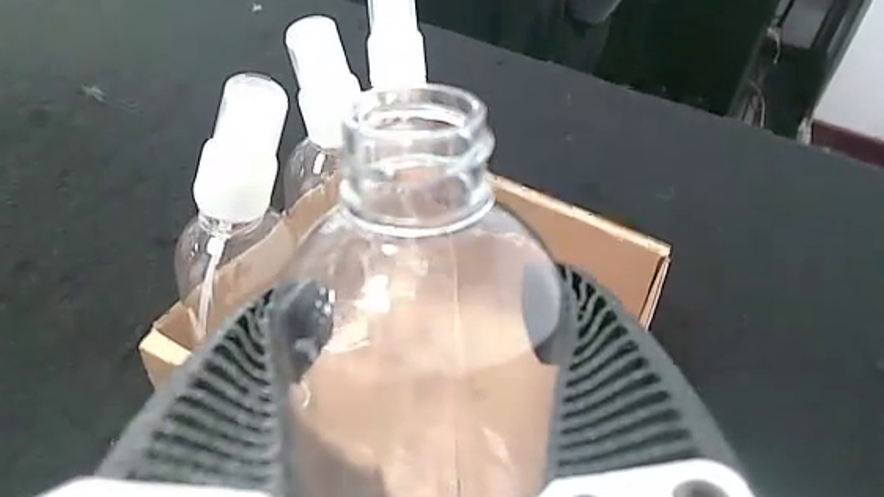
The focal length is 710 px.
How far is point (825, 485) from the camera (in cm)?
27.6
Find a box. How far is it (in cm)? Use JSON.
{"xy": [626, 261], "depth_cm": 30.9}
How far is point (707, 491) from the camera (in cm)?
7.8
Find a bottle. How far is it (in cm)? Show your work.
Pixel: (431, 379)
Endpoints: (331, 312), (567, 312)
Size in the image = 567 - 331 = 236 px
Physical size ≈ 3.6 cm
Distance = focal length * physical size / size in the image = 710 * 3.6 / 236 = 10.8 cm
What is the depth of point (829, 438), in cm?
29.0
